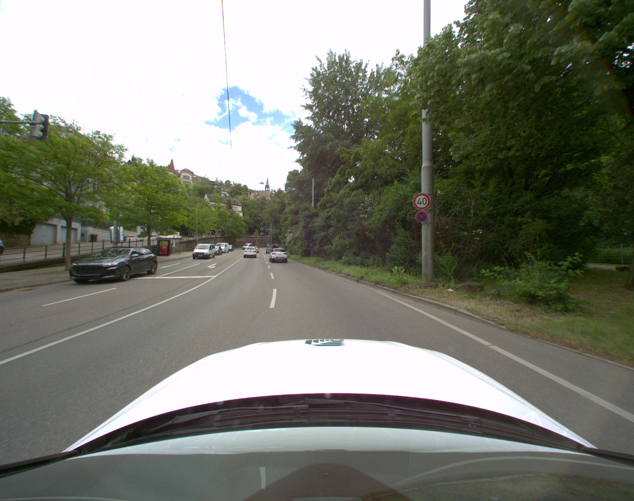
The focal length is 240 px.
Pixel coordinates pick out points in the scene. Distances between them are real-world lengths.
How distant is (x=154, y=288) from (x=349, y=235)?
11810 millimetres

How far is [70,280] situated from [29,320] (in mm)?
8471

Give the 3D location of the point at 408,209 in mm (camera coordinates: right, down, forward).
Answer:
(4110, -1865, 11207)

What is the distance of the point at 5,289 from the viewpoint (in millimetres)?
9388

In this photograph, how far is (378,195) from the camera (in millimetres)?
16745

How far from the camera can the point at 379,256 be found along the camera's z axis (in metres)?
13.8

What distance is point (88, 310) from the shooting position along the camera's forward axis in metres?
6.53

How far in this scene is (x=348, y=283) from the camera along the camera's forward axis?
10.5m

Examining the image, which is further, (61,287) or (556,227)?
(61,287)

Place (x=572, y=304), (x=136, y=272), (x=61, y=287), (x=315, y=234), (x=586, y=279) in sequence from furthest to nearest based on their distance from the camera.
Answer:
(x=315, y=234) → (x=136, y=272) → (x=61, y=287) → (x=586, y=279) → (x=572, y=304)

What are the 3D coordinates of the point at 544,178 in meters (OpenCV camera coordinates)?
(12.97, -4.04, 13.81)

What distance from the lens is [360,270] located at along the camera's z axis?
12.0 meters

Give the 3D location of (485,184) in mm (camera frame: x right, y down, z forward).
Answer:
(8078, -3145, 11653)

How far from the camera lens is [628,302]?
5.31 metres

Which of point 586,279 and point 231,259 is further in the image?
point 231,259

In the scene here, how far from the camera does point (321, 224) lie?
71.8 ft

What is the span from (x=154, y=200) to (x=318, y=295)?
2240 cm

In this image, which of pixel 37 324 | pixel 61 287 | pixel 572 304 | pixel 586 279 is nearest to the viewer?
pixel 572 304

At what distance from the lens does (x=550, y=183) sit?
437 inches

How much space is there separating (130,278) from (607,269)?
2226 cm

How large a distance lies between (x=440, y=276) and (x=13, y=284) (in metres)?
17.7

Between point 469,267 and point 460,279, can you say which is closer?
point 460,279

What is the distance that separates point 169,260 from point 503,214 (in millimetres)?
28685
